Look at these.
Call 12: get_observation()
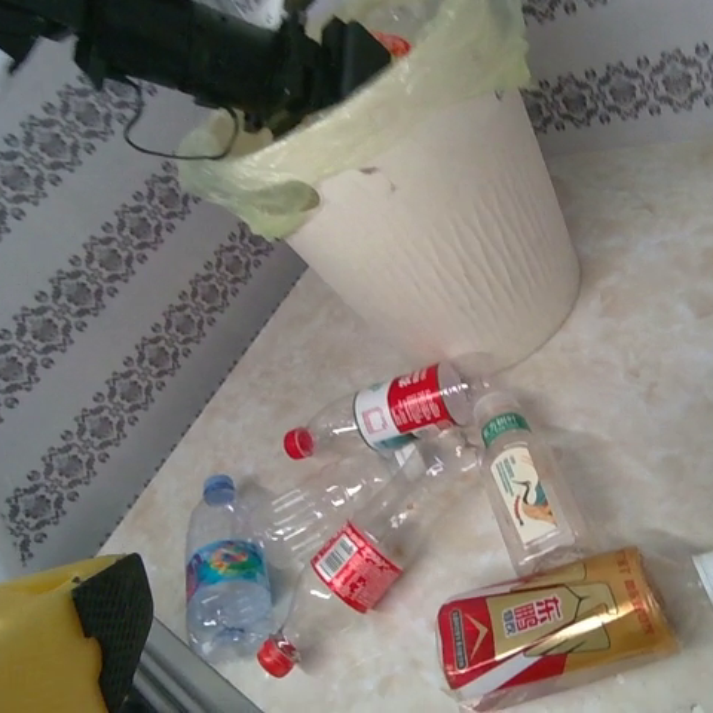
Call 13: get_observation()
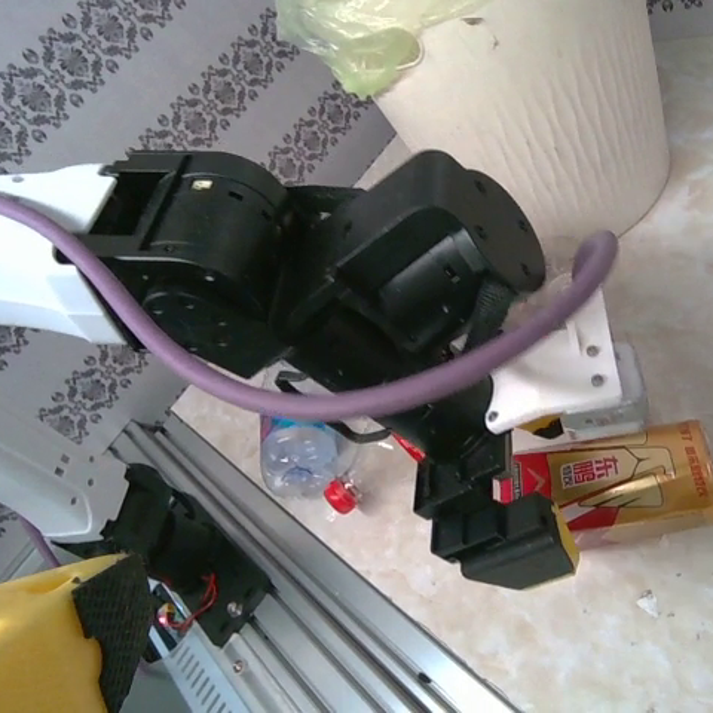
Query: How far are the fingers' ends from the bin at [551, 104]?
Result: 429 mm
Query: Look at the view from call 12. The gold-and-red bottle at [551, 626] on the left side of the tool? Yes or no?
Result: no
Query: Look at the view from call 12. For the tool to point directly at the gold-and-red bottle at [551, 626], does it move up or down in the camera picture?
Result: down
